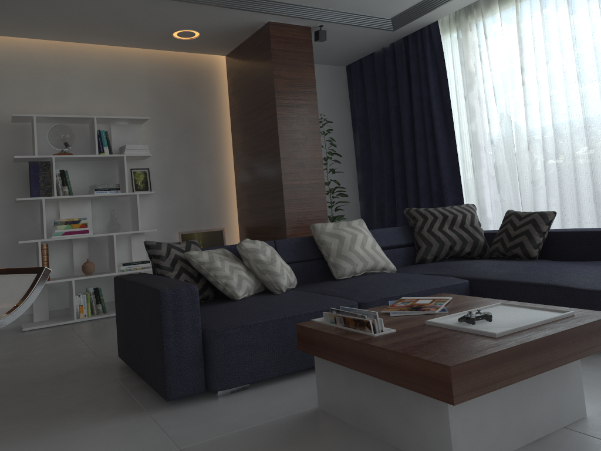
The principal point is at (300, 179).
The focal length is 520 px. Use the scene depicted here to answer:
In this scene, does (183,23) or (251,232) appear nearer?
(183,23)

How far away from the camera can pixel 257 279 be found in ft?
10.0

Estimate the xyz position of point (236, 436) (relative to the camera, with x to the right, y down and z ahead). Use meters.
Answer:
(-0.23, 0.91, 1.84)

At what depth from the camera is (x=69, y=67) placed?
16.2ft

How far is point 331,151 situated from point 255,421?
448 cm

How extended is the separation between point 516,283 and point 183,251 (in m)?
1.87

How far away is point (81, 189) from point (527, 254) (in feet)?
12.7

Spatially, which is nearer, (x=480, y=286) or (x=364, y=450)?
(x=364, y=450)

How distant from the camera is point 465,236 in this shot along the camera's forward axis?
3.92 m

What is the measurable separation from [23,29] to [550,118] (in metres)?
4.52

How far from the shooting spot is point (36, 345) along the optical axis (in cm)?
371

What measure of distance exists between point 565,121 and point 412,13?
5.54ft

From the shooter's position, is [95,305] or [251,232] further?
[251,232]

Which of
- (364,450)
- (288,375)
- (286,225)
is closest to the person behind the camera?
(364,450)

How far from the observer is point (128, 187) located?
201 inches

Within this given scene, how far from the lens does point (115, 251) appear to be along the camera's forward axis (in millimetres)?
4680

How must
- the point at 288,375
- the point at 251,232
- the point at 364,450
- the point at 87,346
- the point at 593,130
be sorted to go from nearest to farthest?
the point at 364,450
the point at 288,375
the point at 87,346
the point at 593,130
the point at 251,232

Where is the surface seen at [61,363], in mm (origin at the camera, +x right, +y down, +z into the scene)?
(-1437, 1105, 3115)

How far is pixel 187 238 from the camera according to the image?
210 inches

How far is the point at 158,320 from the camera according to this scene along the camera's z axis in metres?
2.23

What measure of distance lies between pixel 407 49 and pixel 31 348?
4.44 m

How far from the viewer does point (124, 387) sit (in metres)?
2.53

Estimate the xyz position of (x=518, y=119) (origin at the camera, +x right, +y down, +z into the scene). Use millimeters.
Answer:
(1890, -517, 4493)
